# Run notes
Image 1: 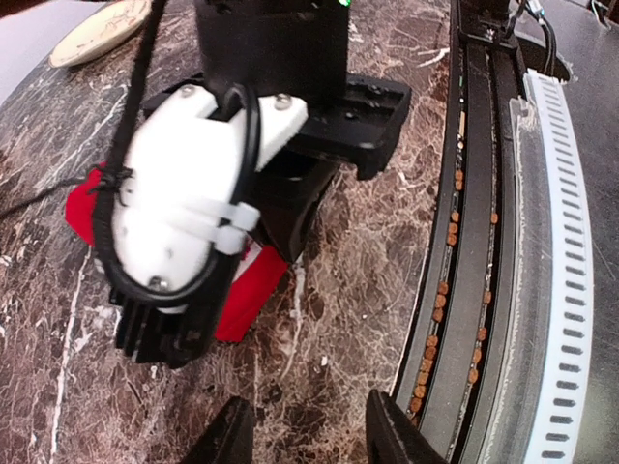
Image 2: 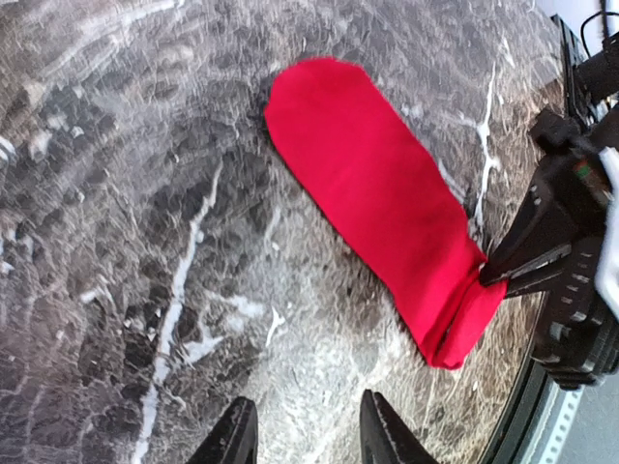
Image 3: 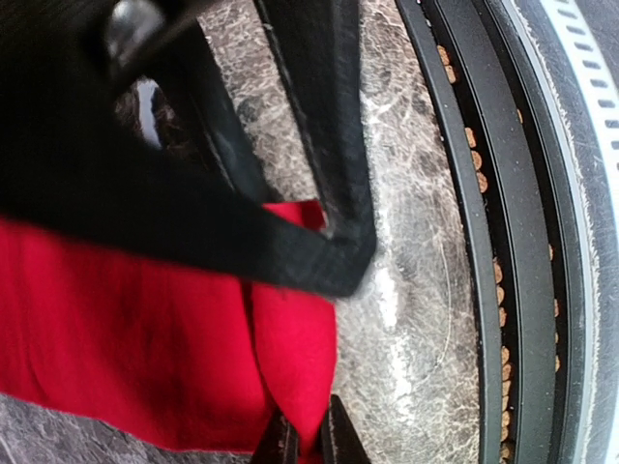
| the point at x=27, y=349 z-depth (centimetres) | 8.7 |
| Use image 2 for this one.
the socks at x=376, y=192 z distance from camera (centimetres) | 17.5 |
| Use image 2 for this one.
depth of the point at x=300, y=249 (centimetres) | 16.1 |
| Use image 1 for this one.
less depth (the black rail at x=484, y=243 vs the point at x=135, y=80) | point at x=135, y=80 |
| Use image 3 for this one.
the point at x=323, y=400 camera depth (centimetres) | 7.7 |
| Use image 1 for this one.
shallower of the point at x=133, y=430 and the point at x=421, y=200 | point at x=133, y=430 |
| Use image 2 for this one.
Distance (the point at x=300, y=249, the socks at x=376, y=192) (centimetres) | 5.3 |
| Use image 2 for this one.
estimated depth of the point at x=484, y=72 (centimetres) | 24.3 |
